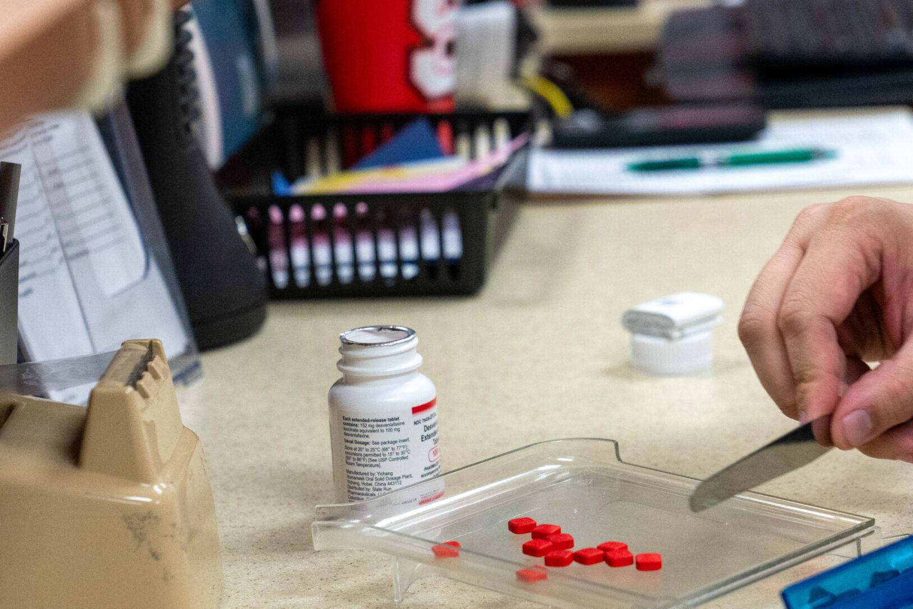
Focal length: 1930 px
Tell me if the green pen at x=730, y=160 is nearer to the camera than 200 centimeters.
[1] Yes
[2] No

[1] Yes

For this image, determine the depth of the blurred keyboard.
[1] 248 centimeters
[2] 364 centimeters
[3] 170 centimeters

[3] 170 centimeters

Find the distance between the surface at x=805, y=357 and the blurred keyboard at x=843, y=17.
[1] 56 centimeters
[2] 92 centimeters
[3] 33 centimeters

[2] 92 centimeters

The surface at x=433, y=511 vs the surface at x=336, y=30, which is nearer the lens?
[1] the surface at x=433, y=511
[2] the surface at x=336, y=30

[1] the surface at x=433, y=511

